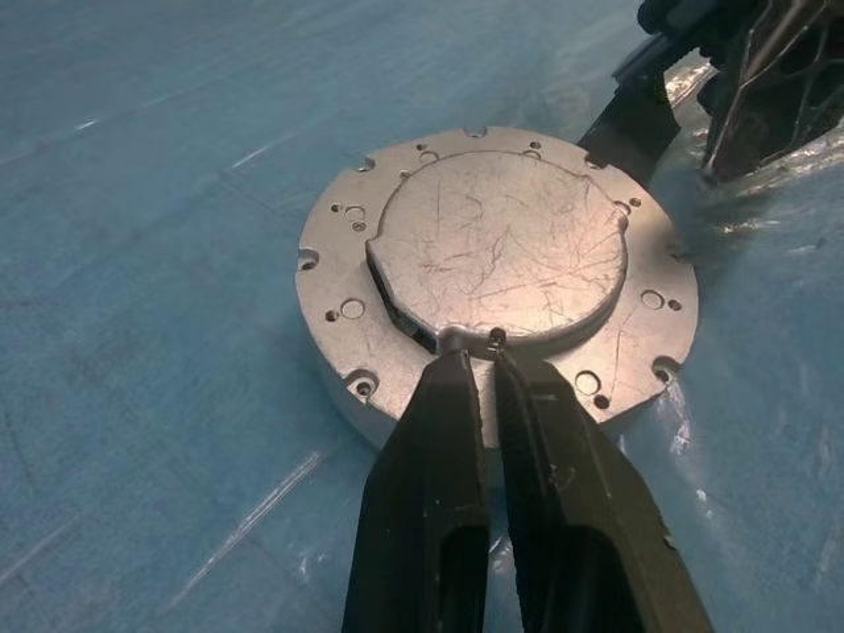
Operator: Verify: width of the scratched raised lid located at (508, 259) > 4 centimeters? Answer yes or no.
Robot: yes
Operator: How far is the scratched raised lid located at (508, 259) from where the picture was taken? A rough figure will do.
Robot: 12 centimeters
